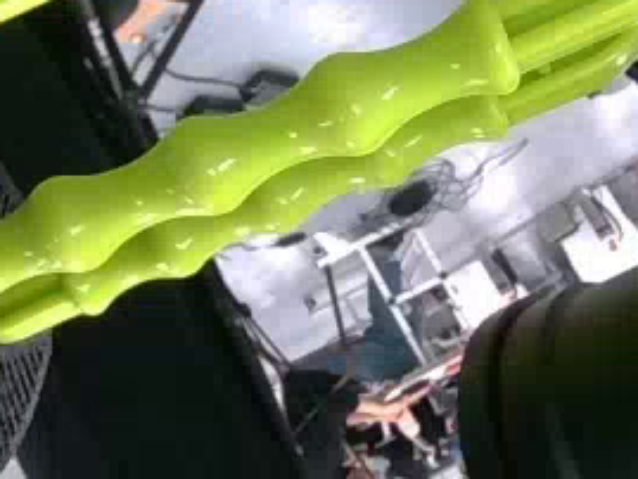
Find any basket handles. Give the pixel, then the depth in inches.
x=247, y=150, 6 in
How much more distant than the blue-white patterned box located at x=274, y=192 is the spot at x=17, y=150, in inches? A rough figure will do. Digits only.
No blue-white patterned box in view.
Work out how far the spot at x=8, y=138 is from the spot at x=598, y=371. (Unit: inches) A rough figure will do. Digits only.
41
